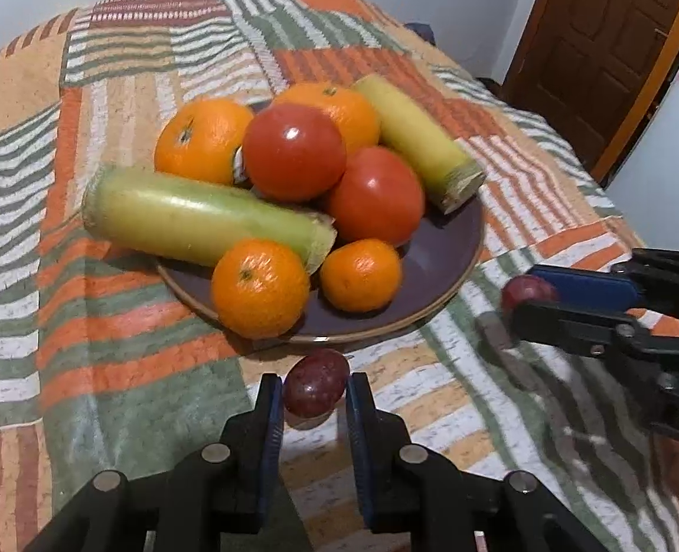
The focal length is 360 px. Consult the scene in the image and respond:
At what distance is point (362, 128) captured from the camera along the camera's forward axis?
0.620 ft

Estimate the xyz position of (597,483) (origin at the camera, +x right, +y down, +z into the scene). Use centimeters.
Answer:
(13.0, 9.9, 12.3)

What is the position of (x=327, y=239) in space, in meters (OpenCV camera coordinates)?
(-0.005, -0.016, 0.157)

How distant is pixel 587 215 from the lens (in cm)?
25.6

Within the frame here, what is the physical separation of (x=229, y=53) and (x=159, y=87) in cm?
7.8

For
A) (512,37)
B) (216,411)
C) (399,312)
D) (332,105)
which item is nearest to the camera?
(216,411)

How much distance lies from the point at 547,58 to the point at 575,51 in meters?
0.195

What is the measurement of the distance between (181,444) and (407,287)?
4.87 inches

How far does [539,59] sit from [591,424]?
215.1cm

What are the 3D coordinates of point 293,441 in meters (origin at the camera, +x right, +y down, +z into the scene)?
(-0.018, 0.066, 0.132)

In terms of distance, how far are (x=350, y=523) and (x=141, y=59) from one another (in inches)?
16.27

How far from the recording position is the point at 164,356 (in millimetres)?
144

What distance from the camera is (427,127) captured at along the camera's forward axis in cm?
19.5

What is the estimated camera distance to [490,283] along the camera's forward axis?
0.614ft

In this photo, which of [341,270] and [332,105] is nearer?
[341,270]

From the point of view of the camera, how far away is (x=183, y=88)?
28.4 cm

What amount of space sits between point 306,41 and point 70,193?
287 mm

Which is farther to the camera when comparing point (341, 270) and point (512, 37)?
point (512, 37)

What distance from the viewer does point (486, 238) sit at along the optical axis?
0.668 feet

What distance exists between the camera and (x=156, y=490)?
2.52 inches

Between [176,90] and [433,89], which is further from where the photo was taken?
[433,89]

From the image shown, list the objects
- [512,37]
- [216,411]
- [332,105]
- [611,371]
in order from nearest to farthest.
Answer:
[611,371], [216,411], [332,105], [512,37]

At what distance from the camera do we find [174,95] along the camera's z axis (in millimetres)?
278
